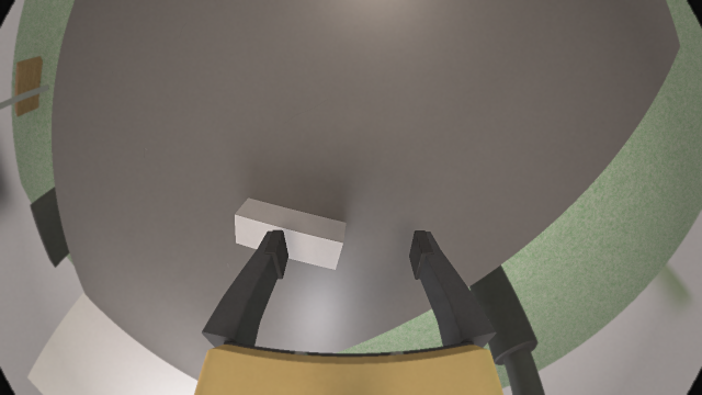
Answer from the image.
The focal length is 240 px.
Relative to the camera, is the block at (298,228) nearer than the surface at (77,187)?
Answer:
Yes.
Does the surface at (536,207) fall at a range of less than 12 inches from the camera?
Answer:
Yes.
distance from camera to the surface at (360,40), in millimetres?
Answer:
132 millimetres.
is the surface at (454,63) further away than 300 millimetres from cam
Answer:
No.
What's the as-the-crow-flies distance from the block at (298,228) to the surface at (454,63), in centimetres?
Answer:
16.2 centimetres.
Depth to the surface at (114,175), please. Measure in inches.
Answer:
7.6 inches.
